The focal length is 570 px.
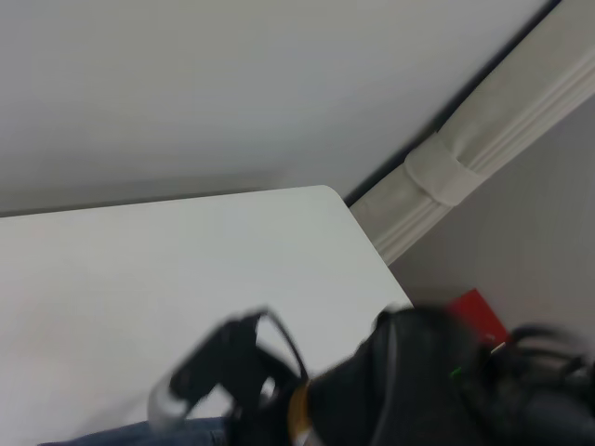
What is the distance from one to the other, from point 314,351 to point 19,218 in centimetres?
36.9

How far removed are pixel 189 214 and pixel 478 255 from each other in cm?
104.6

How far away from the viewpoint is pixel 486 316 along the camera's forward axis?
62.08 inches

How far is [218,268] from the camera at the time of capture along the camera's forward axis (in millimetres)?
700

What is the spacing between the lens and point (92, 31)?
54.0cm

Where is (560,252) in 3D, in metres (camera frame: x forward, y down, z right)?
(1.410, 0.055, 0.629)

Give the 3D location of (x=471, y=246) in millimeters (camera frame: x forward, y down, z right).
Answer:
(1570, 46, 462)

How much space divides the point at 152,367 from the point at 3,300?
148mm

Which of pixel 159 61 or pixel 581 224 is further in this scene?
pixel 581 224

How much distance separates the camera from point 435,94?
1.158 metres

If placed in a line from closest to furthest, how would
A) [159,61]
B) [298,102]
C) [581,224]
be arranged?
[159,61], [298,102], [581,224]

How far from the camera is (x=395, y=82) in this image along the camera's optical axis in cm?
100.2

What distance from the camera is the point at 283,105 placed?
0.854 meters

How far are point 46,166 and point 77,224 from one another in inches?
4.42

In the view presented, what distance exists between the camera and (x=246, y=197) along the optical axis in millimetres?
824

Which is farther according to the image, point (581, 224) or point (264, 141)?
point (581, 224)

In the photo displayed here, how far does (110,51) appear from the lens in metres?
0.574

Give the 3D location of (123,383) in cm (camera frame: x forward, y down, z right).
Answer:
(53.2, 14.3, -16.7)

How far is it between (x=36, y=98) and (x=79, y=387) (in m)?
0.289

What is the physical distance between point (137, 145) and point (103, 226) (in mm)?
151

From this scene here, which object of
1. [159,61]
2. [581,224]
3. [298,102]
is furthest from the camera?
[581,224]

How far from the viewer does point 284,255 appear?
0.793 metres

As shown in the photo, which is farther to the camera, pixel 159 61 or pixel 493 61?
pixel 493 61
